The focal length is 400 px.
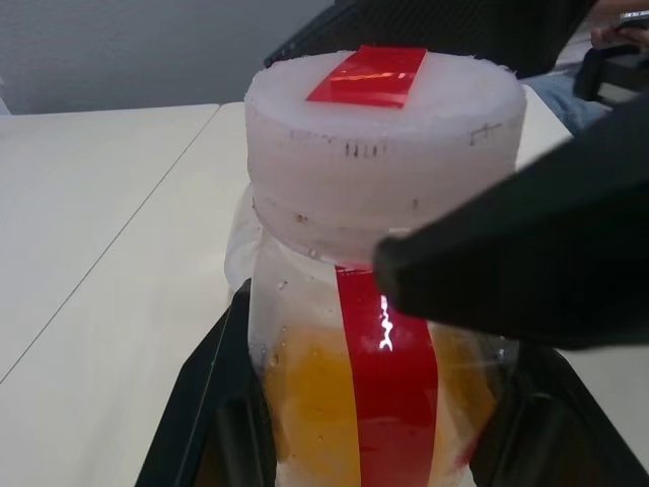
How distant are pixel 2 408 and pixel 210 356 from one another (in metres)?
0.190

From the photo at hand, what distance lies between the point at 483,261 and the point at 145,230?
0.289 meters

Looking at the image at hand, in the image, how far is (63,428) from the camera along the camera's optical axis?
17.6cm

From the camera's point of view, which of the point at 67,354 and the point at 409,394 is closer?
the point at 409,394

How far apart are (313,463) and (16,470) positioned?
16.9cm

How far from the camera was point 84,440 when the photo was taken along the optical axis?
6.71 inches

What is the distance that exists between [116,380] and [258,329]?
16.7cm

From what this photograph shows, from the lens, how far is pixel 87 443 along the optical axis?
0.555 feet

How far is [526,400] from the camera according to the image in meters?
0.060

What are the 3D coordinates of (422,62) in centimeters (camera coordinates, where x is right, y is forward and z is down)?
(1.8, 7.2, -3.3)

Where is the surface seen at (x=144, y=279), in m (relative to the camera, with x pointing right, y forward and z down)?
(-0.114, 0.252, 0.021)

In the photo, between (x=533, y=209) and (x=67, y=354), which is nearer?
(x=533, y=209)

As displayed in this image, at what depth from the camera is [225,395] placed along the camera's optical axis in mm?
58

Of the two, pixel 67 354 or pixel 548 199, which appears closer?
pixel 548 199

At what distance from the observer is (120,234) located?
293mm

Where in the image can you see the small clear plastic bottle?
(375,405)

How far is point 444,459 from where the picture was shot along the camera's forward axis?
63 mm

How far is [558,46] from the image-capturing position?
3.36 inches
